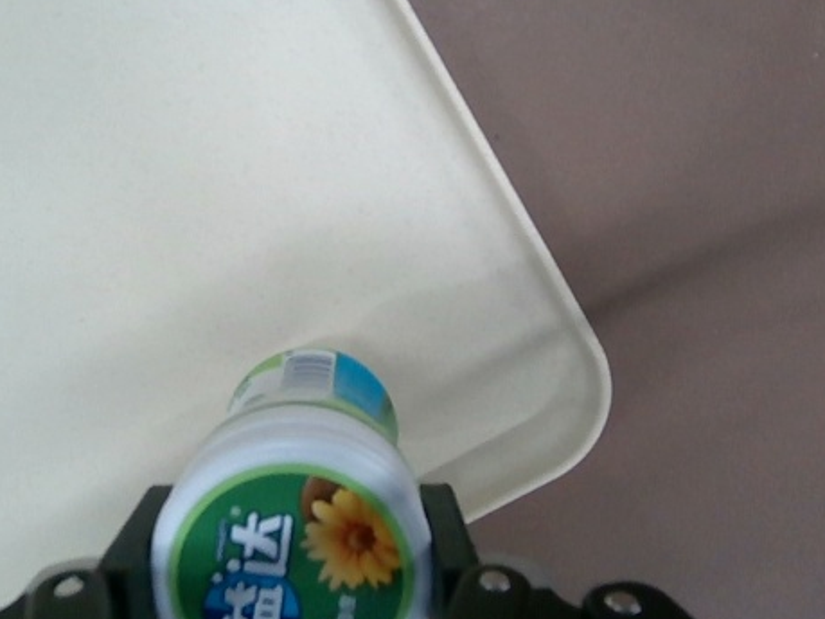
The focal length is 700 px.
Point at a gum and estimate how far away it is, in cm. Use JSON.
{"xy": [295, 562], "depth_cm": 13.1}
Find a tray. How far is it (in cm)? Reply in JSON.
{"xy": [90, 202], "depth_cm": 23.7}
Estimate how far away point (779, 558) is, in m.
0.249
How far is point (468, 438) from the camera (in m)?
0.245
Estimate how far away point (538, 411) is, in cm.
24.1
